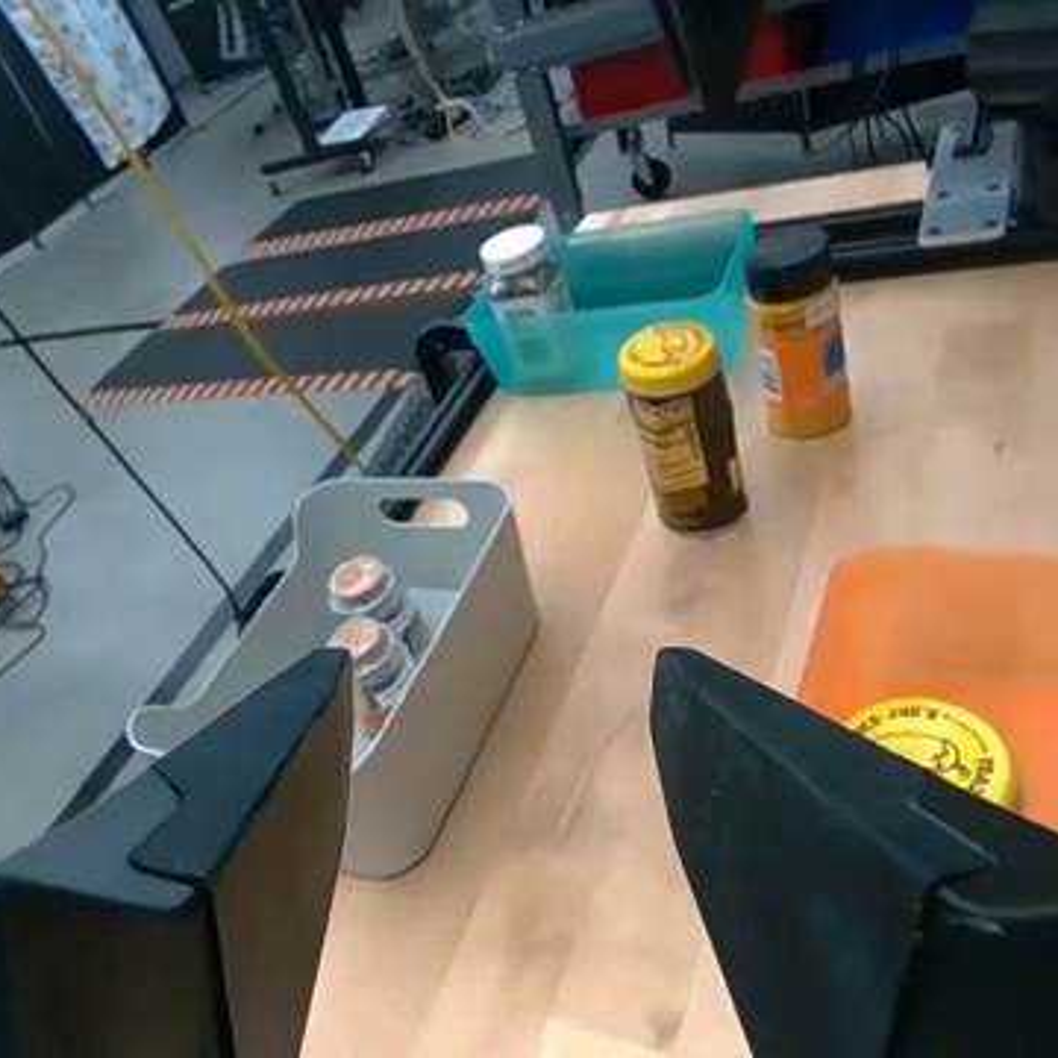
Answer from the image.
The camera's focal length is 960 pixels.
Operator: Is a small rightward camera yaw a good way to centre the dark lid?
Robot: yes
Operator: Nudging the dark lid so it sits nearer the image's vertical centre line means moving it which way, right or left?
Robot: left
